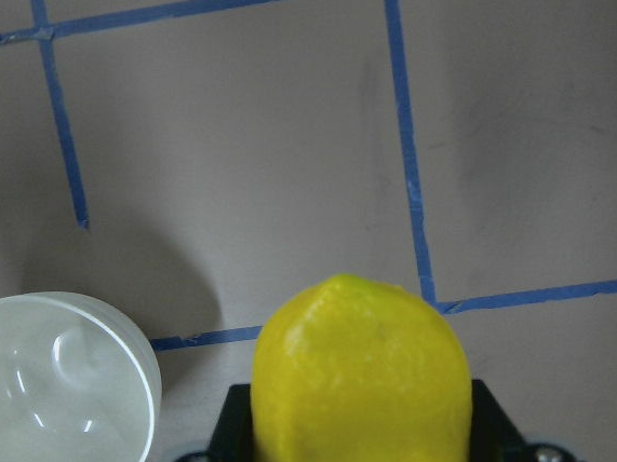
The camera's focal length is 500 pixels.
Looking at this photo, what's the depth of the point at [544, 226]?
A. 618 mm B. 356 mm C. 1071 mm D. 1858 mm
B. 356 mm

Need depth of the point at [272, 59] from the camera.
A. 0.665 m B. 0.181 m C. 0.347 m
C. 0.347 m

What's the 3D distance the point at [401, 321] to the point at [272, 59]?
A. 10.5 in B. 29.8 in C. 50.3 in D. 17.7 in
A. 10.5 in

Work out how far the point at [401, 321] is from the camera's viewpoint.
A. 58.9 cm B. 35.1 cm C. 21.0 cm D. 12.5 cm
D. 12.5 cm

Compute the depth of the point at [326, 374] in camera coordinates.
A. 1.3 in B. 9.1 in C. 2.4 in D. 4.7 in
D. 4.7 in

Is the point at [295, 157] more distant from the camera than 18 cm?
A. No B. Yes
B. Yes

